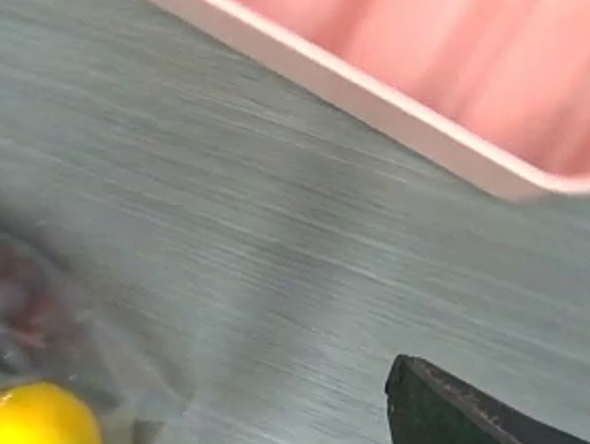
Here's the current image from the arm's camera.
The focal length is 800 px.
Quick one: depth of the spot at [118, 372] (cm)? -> The camera is separated from the spot at [118, 372] by 36.4 cm.
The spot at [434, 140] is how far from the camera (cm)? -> The distance from the camera to the spot at [434, 140] is 31.7 cm.
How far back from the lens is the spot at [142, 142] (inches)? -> From the viewpoint of this photo, the spot at [142, 142] is 15.0 in away.
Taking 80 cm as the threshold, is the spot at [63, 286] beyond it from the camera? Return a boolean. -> false
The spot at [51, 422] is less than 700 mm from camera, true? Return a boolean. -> true
